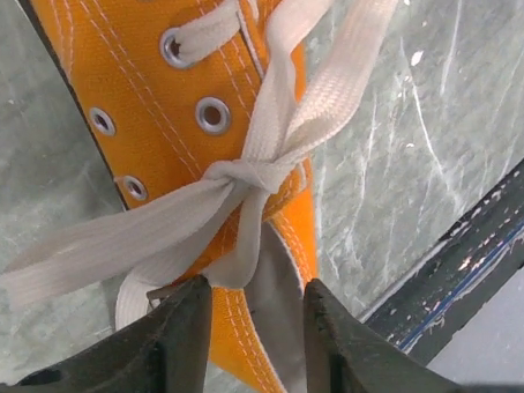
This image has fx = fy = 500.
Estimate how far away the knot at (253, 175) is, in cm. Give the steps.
Physical span: about 1.7 cm
Opposite edges: (210, 166), (283, 181)
Span in pixels = sqrt((283 - 210)^2 + (181 - 166)^2) = 75 px
Distance = focal length * physical span / span in pixels = 500 * 1.7 / 75 = 11.3 cm
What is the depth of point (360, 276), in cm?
29.4
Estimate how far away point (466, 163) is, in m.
0.305
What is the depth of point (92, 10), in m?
0.105
